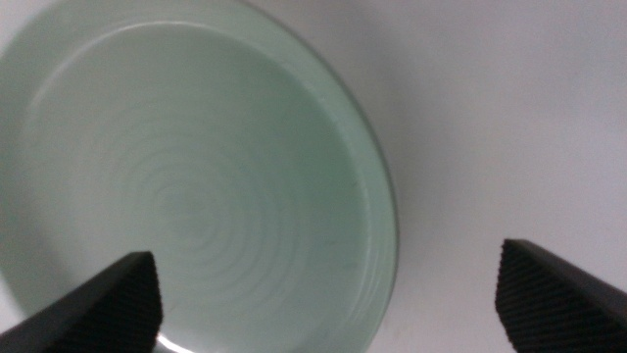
For alignment with the green bowl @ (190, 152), the direction of travel is left.
In the pointing direction, the distance still to close between the jaws and the green bowl is 0.08 m.
